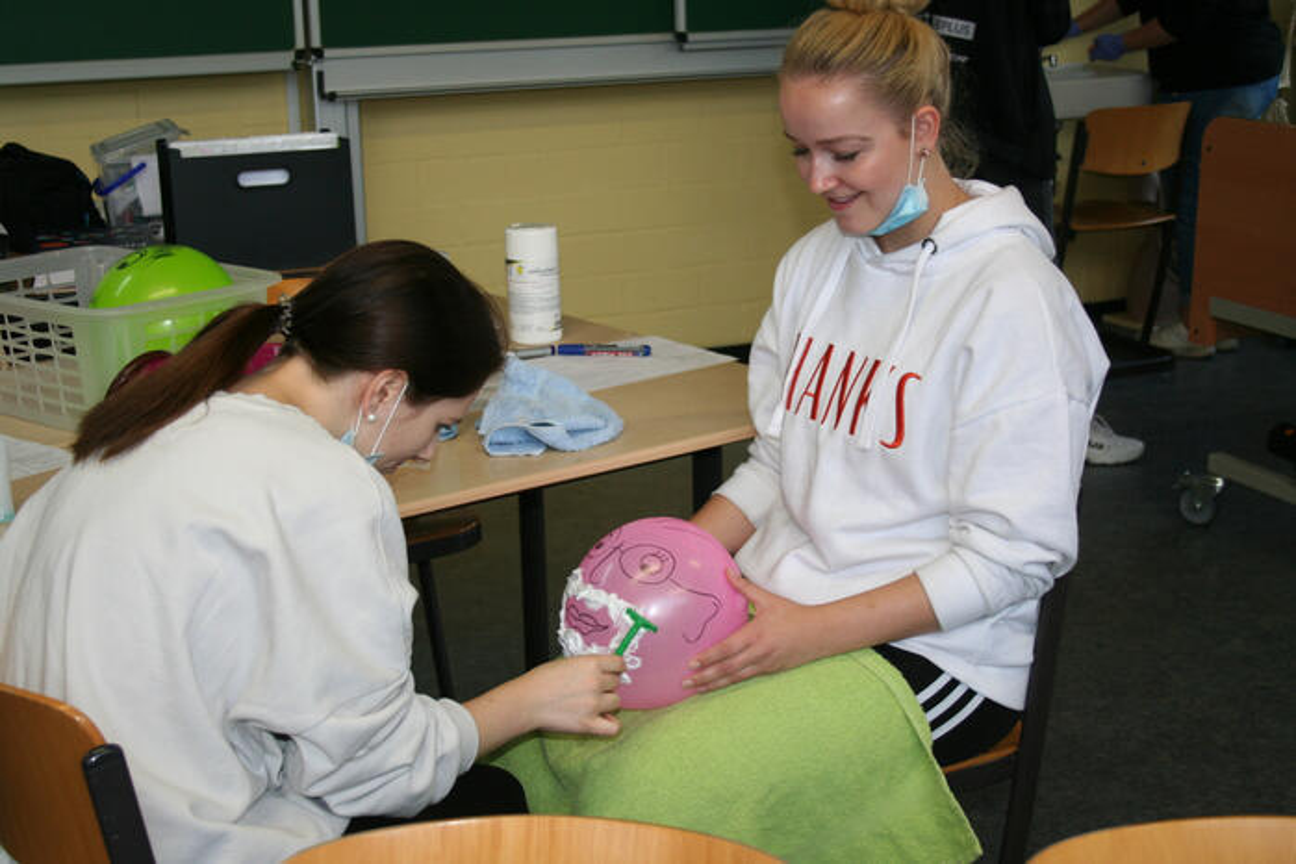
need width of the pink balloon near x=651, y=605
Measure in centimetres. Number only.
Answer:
25.3
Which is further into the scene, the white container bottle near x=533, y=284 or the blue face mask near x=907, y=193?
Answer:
white container bottle
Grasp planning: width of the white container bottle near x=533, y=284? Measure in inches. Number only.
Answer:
3.3
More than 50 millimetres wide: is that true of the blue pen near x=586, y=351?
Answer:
no
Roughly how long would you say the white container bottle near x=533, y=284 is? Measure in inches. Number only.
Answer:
8.1
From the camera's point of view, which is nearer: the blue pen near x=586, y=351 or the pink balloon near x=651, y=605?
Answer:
pink balloon
